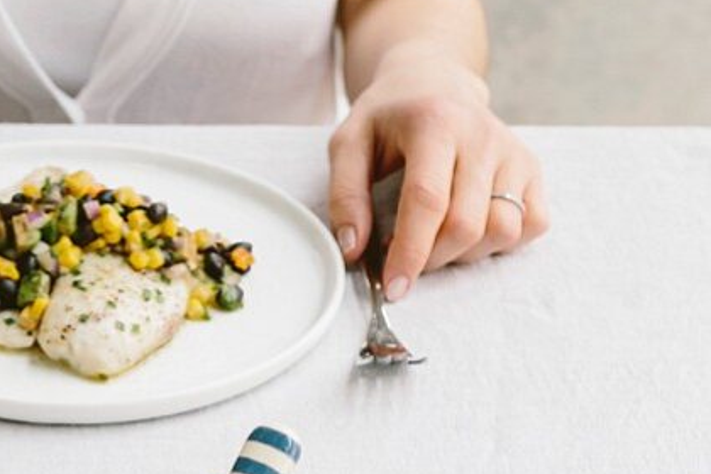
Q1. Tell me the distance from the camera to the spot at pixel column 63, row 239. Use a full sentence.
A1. The estimated depth of the spot at pixel column 63, row 239 from the camera is 1.25 meters.

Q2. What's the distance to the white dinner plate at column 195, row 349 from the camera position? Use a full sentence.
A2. The white dinner plate at column 195, row 349 is at a depth of 1.22 meters.

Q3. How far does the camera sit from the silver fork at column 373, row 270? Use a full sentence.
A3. The silver fork at column 373, row 270 lies at roughly 1.28 meters from the camera.

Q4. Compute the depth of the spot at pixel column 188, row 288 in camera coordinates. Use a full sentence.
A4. By my estimate, the spot at pixel column 188, row 288 is 1.24 meters from the camera.

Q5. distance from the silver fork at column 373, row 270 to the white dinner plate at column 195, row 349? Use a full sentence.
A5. A string stretched from the silver fork at column 373, row 270 to the white dinner plate at column 195, row 349 would measure 0.12 meters.

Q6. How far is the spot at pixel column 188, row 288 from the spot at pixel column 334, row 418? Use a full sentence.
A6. The distance separating the spot at pixel column 188, row 288 and the spot at pixel column 334, row 418 is roughly 0.11 meters.

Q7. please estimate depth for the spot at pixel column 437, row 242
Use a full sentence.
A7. The camera is separated from the spot at pixel column 437, row 242 by 1.27 meters.

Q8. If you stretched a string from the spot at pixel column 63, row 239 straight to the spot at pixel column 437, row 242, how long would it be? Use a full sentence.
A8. The spot at pixel column 63, row 239 and the spot at pixel column 437, row 242 are 0.17 meters apart.

